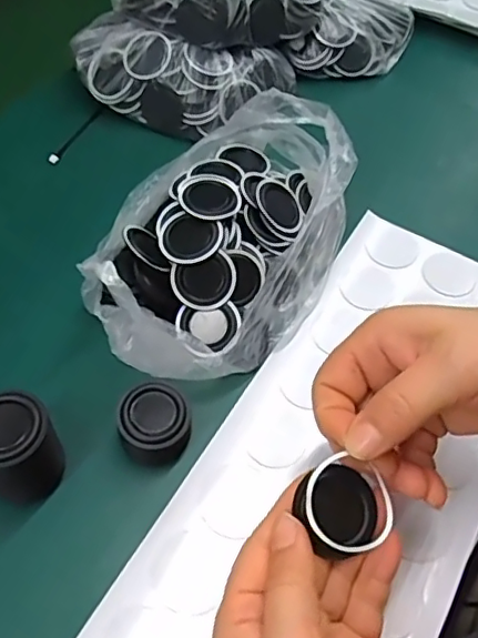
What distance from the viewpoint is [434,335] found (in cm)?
27.3

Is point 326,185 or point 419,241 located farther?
point 419,241

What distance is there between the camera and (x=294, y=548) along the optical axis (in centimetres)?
25.5

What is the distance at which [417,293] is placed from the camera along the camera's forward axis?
413 mm

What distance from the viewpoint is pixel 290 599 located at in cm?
23.9

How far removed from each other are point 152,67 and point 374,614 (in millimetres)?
386

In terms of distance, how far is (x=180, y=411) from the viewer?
335 mm

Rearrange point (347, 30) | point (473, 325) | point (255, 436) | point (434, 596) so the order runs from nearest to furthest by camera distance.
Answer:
point (473, 325)
point (434, 596)
point (255, 436)
point (347, 30)

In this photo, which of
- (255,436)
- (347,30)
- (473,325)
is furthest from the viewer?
(347,30)

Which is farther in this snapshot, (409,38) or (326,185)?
(409,38)

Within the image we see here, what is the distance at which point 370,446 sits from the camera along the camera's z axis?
0.264 meters

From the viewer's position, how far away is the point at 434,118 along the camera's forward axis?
1.731 ft

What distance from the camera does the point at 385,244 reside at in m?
0.431

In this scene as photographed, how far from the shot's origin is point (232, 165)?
0.424 m

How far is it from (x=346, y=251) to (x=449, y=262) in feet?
0.236

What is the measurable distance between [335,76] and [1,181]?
0.960 feet

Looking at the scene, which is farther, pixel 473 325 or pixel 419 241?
pixel 419 241

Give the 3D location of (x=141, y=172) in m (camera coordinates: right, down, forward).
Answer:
(-0.077, -0.116, 0.478)

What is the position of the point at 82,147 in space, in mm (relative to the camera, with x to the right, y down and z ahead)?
(-122, -135, 472)

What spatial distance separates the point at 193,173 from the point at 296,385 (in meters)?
0.161

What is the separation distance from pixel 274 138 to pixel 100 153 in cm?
14.4

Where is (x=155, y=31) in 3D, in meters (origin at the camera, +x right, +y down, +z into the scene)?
(-0.064, -0.222, 0.462)

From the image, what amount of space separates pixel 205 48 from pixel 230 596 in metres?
0.384
